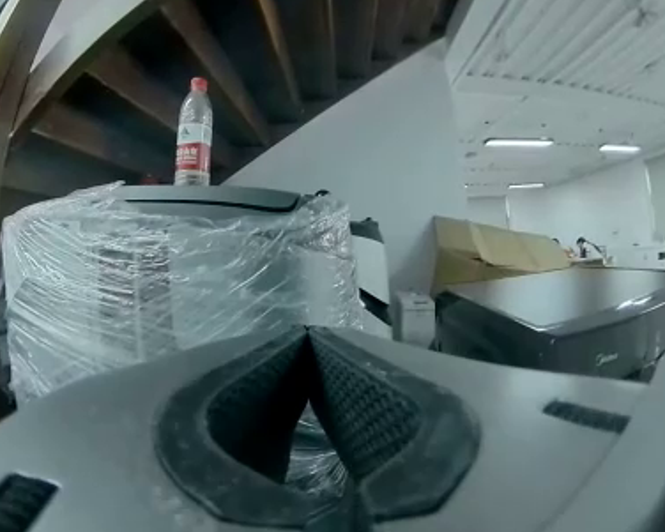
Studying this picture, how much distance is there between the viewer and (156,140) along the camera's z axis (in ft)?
3.120

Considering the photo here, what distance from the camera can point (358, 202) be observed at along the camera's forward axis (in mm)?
1629

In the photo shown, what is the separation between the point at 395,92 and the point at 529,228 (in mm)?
5569

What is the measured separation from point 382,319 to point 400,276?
1.838ft

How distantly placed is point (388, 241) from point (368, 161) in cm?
51.7

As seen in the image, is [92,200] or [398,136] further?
[398,136]

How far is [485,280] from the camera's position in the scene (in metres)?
1.056

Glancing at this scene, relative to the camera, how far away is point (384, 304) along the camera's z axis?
1.231m

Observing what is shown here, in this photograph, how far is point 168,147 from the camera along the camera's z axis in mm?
1050

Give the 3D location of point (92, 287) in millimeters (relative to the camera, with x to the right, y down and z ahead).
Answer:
(-299, 44, 268)

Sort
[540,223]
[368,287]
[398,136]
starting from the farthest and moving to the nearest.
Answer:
[540,223], [398,136], [368,287]

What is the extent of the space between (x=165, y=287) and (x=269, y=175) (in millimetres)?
1427

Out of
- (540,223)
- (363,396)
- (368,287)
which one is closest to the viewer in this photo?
(363,396)

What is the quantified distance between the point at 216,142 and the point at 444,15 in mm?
1733

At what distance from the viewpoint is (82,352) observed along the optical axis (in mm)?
267

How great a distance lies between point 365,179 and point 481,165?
12.075 ft

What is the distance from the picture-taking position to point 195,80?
37.6 centimetres

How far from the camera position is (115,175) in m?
0.942

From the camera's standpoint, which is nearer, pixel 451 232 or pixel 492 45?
pixel 451 232

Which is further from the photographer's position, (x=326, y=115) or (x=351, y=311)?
(x=326, y=115)

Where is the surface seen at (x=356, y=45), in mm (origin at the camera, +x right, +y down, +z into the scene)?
(163, -1162, 1118)

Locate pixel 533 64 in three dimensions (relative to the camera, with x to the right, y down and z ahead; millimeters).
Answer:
(1979, -1735, 1765)

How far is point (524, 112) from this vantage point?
255.7cm
